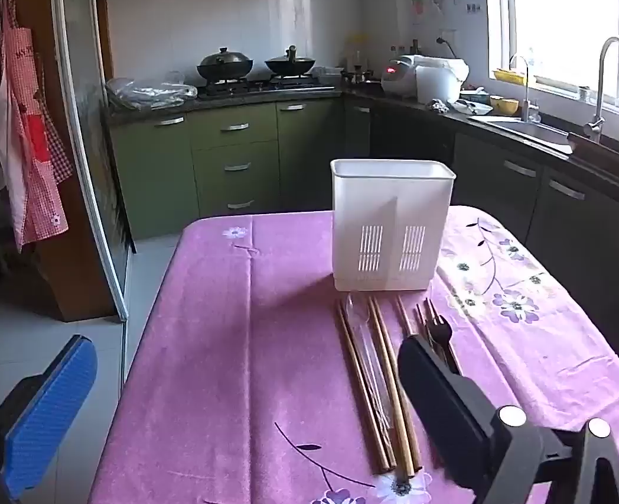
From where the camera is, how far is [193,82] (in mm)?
2003

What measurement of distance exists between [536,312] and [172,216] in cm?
184.0

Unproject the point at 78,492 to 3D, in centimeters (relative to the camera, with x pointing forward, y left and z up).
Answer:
(73.2, 63.2, -72.7)

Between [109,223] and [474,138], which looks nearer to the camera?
[474,138]

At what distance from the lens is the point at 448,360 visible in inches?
14.30

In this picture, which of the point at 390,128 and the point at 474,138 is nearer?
the point at 474,138

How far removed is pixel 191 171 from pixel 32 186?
3.067ft

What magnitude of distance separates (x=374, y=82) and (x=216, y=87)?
0.953 metres

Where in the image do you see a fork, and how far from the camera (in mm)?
(438, 330), 384 mm

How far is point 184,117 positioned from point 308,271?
1.471 m

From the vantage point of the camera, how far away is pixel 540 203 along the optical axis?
0.922 meters

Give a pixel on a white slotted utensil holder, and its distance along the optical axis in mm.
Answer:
(391,229), 419 mm

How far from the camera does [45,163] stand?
0.955m

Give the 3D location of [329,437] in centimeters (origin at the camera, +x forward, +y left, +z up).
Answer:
(28.9, -2.3, -16.1)

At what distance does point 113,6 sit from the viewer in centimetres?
159.7

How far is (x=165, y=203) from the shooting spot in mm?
1842

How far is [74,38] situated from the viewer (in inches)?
41.26

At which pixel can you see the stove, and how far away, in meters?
[250,86], 1.906 meters

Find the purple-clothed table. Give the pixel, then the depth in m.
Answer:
[238, 383], 0.339 m

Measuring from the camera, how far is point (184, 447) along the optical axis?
0.883 ft

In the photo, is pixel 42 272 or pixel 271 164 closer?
pixel 42 272

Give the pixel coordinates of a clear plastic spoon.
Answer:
(360, 323)
